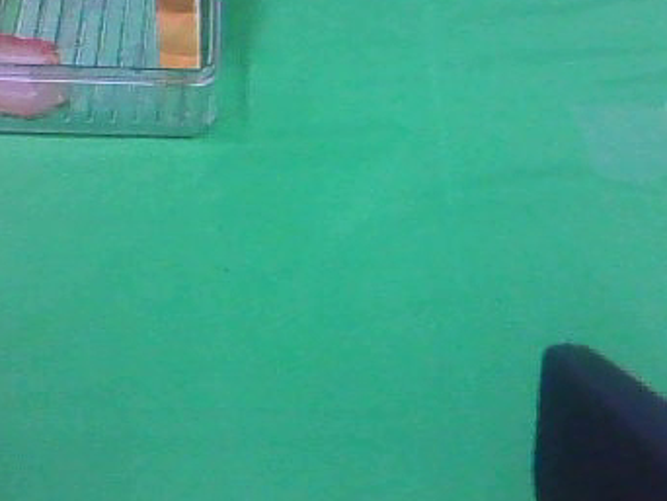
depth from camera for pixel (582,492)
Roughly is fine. 112 millimetres
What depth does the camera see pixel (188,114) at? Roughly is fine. 450 millimetres
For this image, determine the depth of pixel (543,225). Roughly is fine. 444 millimetres
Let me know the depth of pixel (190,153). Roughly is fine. 447 millimetres
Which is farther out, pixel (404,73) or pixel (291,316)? pixel (404,73)
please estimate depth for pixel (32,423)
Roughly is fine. 367 millimetres
